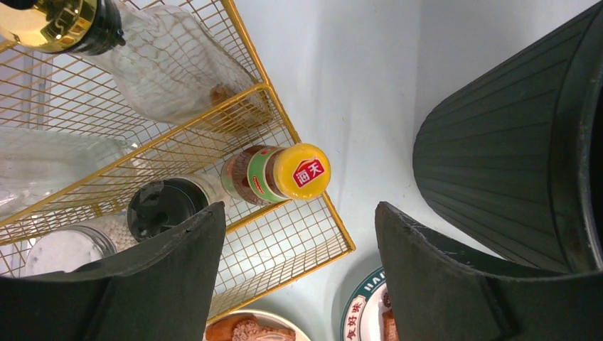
**With only rightward moves allowed in the camera's view, which of the gold pump cap at (49, 26) or the yellow-capped bottle at (271, 174) should be moved to close the gap between them?**
the gold pump cap

**Which side of the yellow-capped bottle at (271, 174), left or right in the image, would need padding to protect it from a sideways knock against the gold pump cap at (49, 26)?**
left

**Dragging both straight at the camera, does the gold pump cap at (49, 26) reach it after the yellow-capped bottle at (271, 174)?**
no

**With a depth crop keeping only points closer than some threshold, which of the gold pump cap at (49, 26) or the yellow-capped bottle at (271, 174) could be kept while the other is removed?**
the gold pump cap

